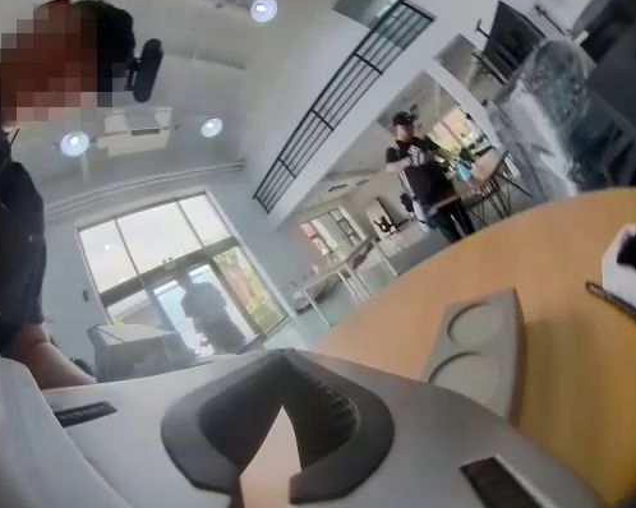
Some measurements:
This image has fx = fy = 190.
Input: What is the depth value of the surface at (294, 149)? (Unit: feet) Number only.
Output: 17.5
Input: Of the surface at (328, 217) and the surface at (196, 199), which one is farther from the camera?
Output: surface at (328, 217)
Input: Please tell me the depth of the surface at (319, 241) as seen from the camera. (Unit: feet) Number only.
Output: 27.1
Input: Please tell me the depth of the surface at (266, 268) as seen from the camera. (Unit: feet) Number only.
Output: 19.3
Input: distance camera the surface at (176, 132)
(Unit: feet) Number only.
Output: 14.6
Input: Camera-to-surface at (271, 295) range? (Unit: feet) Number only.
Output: 19.6
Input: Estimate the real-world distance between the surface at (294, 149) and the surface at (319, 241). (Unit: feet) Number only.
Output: 13.1
